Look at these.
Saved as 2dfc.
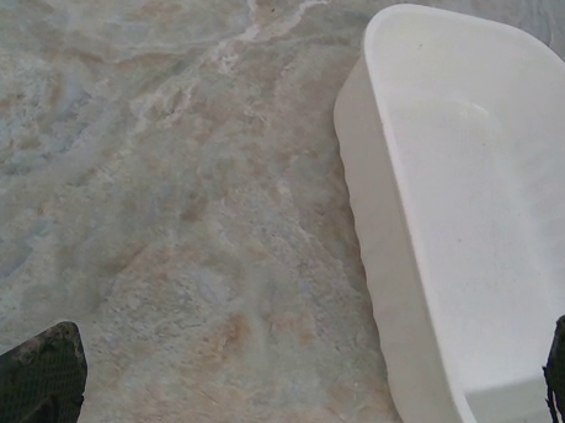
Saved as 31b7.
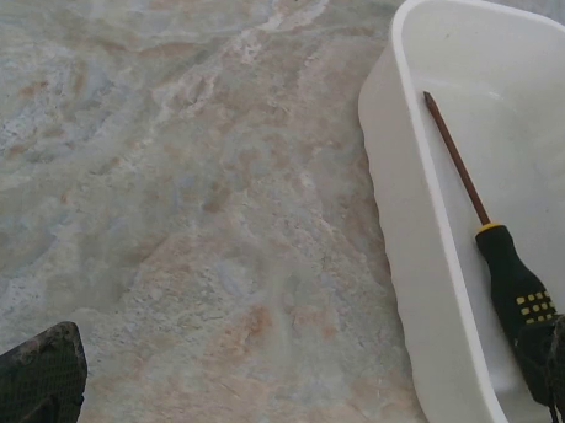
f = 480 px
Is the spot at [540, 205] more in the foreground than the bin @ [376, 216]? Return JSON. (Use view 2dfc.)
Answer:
{"result": false}
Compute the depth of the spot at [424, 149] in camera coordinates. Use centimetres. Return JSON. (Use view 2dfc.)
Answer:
{"result_cm": 30.9}
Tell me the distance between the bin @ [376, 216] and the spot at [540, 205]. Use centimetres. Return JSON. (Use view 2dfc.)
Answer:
{"result_cm": 15.1}
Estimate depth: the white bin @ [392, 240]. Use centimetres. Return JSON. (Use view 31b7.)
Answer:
{"result_cm": 24.2}
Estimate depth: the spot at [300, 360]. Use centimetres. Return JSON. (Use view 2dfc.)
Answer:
{"result_cm": 23.1}
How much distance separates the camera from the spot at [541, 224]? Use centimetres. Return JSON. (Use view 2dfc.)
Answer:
{"result_cm": 31.2}
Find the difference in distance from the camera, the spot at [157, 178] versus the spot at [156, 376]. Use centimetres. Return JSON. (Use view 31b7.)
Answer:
{"result_cm": 3.2}
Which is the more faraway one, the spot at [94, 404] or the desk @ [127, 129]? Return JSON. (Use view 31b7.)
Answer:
{"result": "desk @ [127, 129]"}
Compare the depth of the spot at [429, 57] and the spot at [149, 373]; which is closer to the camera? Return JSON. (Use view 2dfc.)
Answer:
{"result": "spot at [149, 373]"}
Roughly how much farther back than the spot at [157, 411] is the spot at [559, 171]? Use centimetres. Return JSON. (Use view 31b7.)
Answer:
{"result_cm": 11.3}
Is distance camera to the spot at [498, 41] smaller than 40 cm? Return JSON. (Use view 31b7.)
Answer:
{"result": true}
